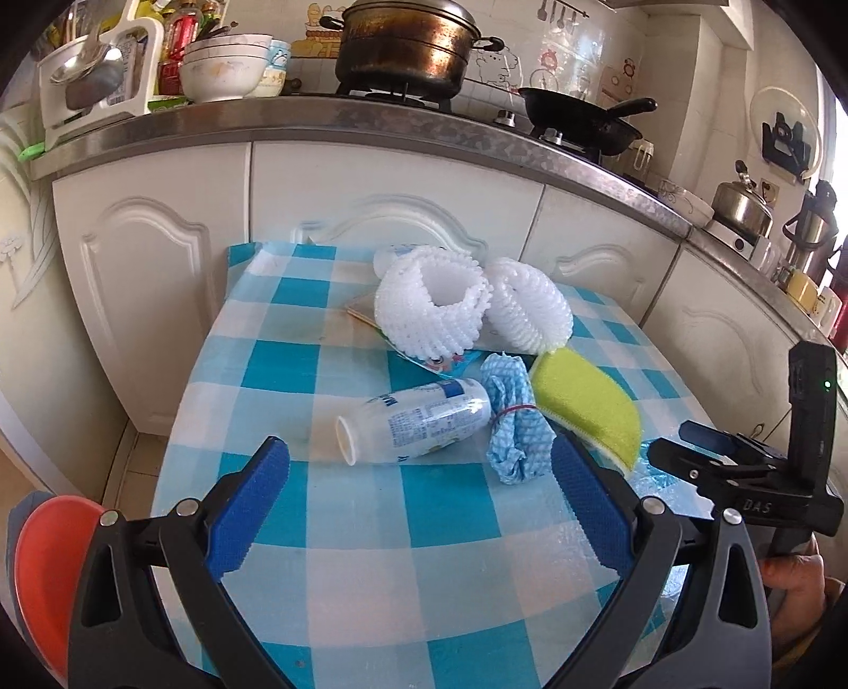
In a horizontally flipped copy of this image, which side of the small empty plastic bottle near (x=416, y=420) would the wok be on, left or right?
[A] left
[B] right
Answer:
A
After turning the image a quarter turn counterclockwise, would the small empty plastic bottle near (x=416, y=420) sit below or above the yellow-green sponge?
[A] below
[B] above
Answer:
A
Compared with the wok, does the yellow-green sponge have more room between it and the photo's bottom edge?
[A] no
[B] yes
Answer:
A
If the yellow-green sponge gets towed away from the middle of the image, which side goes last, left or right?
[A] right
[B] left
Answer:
B
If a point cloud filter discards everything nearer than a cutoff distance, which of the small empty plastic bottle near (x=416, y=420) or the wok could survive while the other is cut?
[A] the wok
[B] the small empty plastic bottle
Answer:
A
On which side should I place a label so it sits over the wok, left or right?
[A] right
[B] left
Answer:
A
